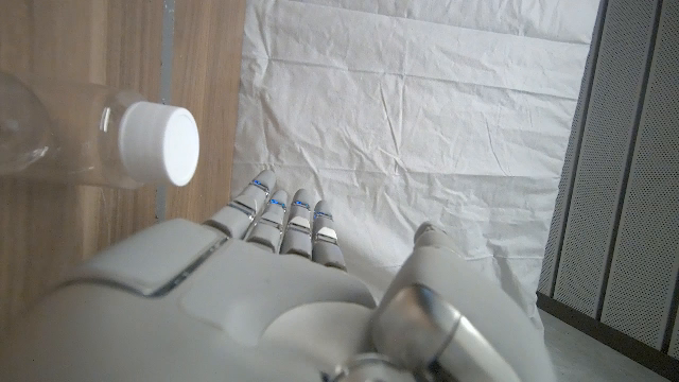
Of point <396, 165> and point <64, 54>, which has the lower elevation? Point <64, 54> is lower.
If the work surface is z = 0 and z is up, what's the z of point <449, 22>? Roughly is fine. Its height is 44 cm.
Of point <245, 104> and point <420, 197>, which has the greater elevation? It's point <420, 197>.
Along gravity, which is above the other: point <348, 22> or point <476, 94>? It's point <476, 94>.
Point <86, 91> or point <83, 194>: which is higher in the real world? Point <86, 91> is higher.
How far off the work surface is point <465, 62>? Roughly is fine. It's 49 cm up.
